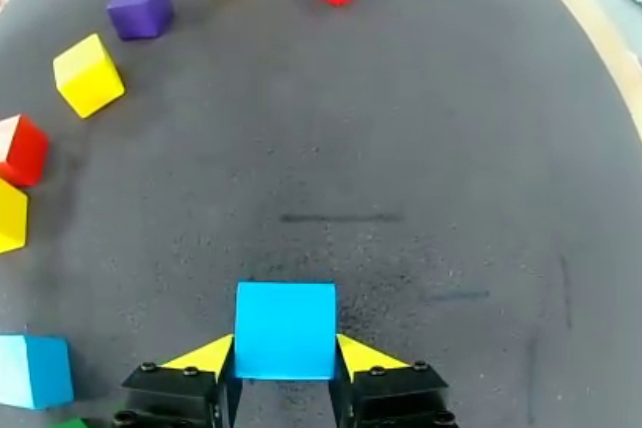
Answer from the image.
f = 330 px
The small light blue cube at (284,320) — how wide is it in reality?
29 mm
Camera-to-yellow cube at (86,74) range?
135 mm
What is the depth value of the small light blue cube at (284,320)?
94 mm
